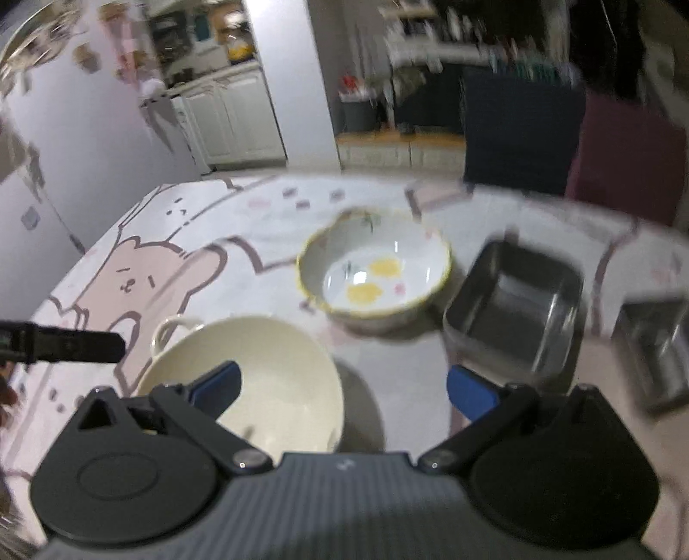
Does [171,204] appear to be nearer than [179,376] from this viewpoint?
No

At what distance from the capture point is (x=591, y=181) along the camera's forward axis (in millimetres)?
1226

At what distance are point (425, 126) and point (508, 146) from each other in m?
1.106

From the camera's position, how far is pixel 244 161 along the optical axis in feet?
8.228

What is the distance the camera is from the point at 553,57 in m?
1.144

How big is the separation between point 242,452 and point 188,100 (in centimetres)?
297.4

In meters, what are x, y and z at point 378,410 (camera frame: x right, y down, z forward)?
(0.027, 0.094, 0.245)

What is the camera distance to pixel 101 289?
43.8cm

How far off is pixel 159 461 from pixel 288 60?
2245 millimetres

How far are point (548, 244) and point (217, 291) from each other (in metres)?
0.413

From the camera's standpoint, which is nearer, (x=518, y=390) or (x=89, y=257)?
(x=518, y=390)

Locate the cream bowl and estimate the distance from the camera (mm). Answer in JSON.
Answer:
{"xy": [276, 379], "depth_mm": 273}

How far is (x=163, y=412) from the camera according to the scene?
0.235 ft

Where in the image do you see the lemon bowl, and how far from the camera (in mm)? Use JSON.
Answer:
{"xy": [375, 267], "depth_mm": 352}

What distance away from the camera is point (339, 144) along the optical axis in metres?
2.047

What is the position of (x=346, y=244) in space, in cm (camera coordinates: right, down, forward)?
(0.2, -5.6, 36.5)

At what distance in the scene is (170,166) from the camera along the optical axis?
102.9cm

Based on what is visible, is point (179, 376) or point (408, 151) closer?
point (179, 376)

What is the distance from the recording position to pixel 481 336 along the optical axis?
0.272 m
